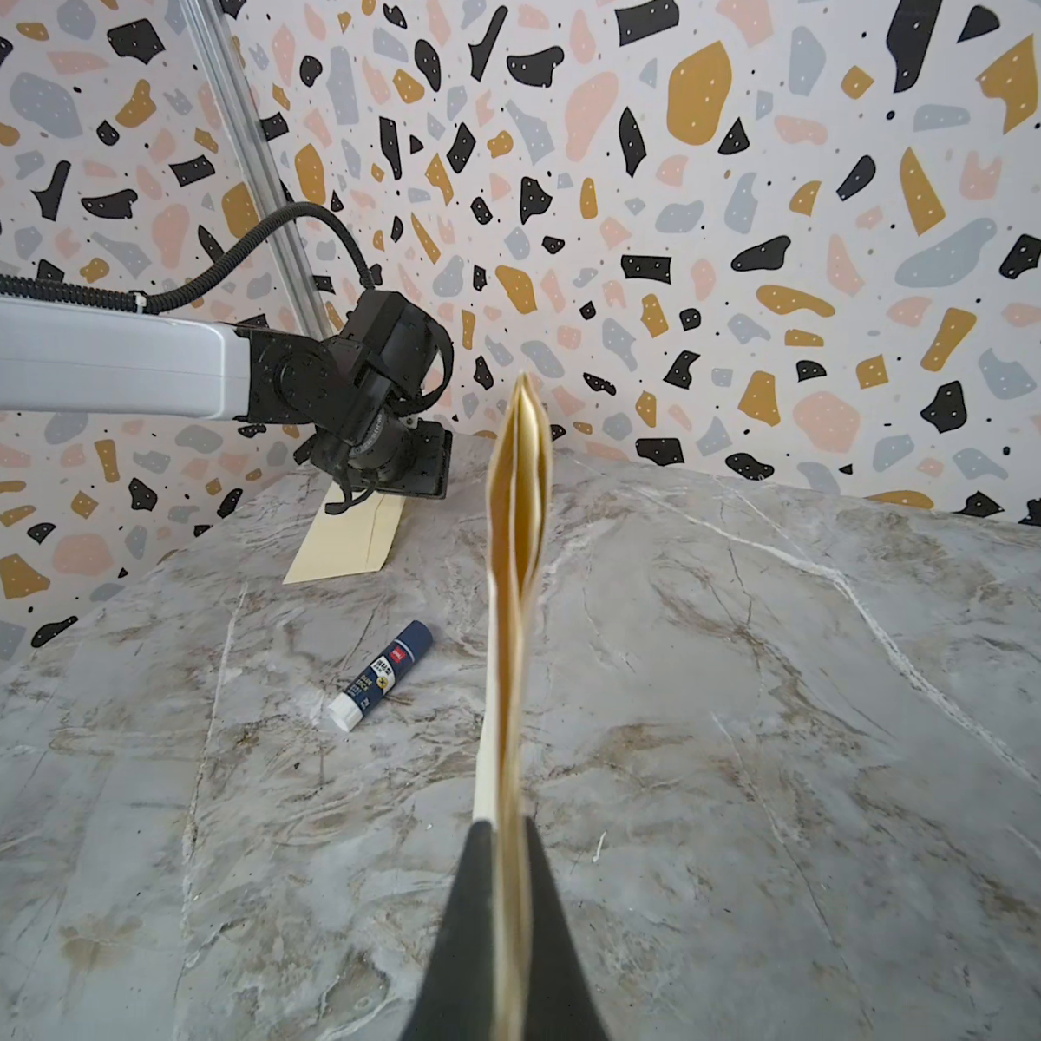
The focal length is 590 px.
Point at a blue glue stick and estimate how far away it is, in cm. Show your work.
Location: (378, 677)
Edges: (335, 721), (427, 629)
Size in the image = √((427 - 335)² + (721 - 629)²) = 130 px
Physical size ≈ 9.9 cm
Depth = focal length × physical size / size in the image = 590 × 9.9 / 130 = 44.9 cm
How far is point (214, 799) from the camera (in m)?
0.432
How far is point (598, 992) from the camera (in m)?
0.295
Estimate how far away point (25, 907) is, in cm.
39.5
